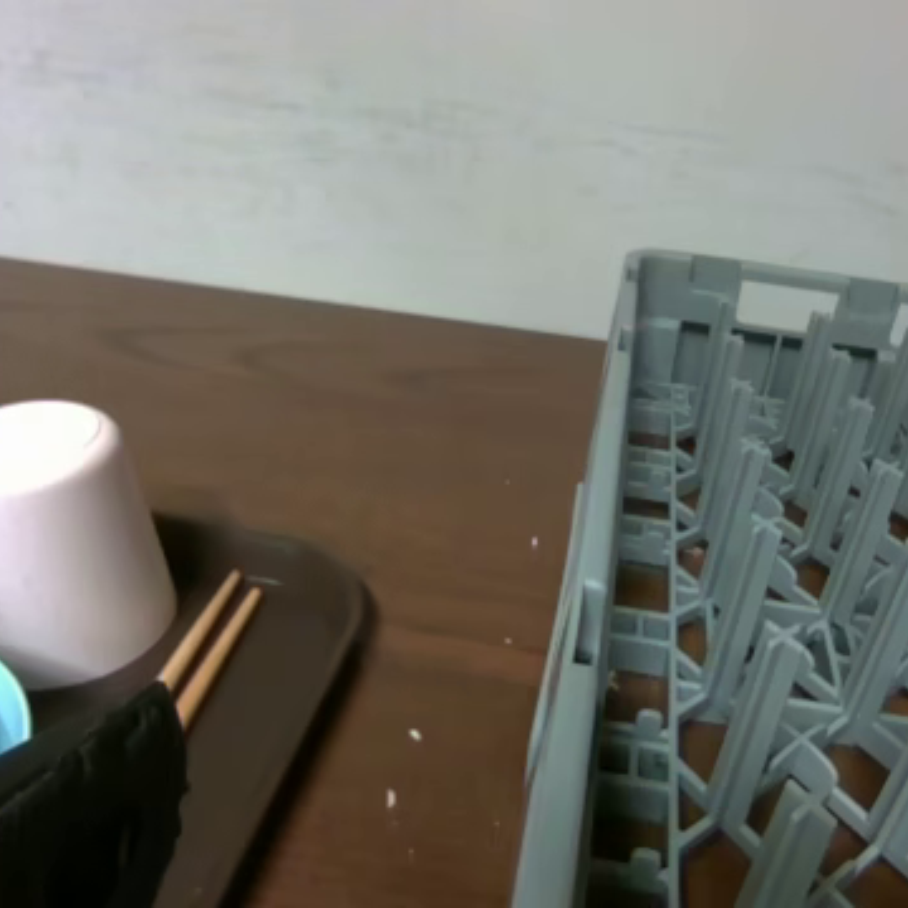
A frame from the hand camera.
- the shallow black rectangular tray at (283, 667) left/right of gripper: left
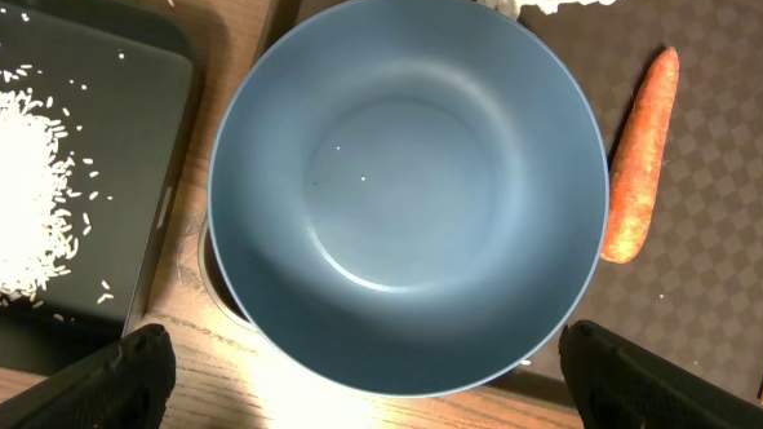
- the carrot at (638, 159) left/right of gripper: right
